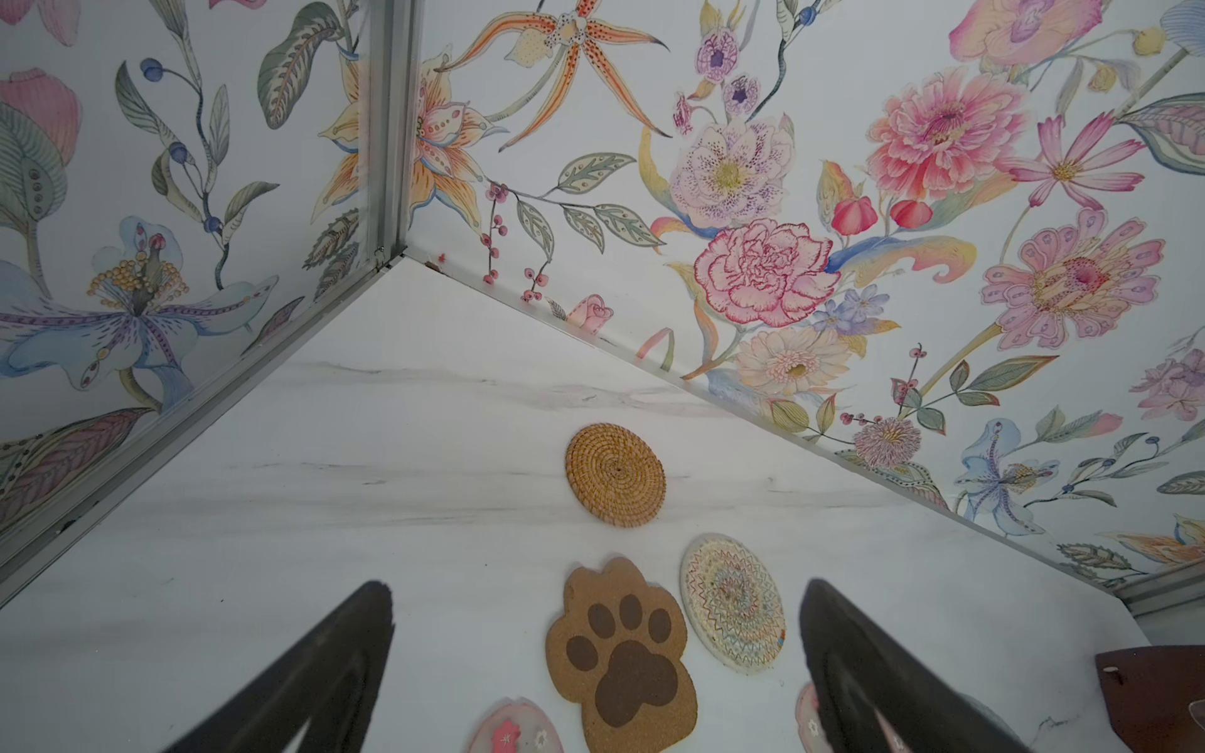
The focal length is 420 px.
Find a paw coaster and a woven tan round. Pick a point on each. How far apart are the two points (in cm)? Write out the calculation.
Paw coaster: pixel (617, 639), depth ≈ 32.0 cm
Woven tan round: pixel (612, 466), depth ≈ 42.6 cm
Gap in the image plane ≈ 9.9 cm
Depth gap = 42.6 - 32.0 = 10.6 cm
Straight-line distance = sqrt(gap in the image plane^2 + depth gap^2) = sqrt(9.9^2 + 10.6^2) = 14.5 cm
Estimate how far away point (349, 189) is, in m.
0.47
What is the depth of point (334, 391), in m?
0.37
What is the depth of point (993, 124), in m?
0.38
